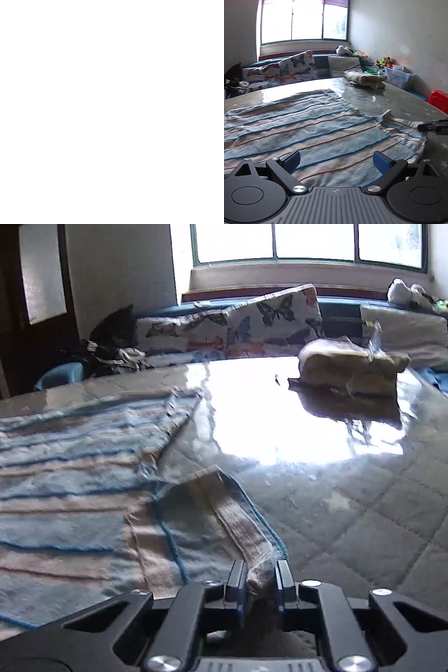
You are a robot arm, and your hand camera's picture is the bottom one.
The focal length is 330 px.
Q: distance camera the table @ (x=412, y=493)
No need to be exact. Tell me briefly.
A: I'd say 22 cm.
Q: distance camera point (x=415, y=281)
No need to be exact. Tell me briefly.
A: I'd say 222 cm.
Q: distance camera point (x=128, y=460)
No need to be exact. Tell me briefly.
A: I'd say 30 cm.
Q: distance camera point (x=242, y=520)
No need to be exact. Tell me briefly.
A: I'd say 21 cm.
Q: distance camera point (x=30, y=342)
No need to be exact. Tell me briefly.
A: I'd say 240 cm.
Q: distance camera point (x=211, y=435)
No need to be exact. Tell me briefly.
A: I'd say 34 cm.
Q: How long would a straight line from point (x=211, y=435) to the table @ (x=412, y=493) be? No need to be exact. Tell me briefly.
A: It's about 21 cm.
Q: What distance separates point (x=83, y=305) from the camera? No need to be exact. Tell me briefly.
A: About 207 cm from the camera.
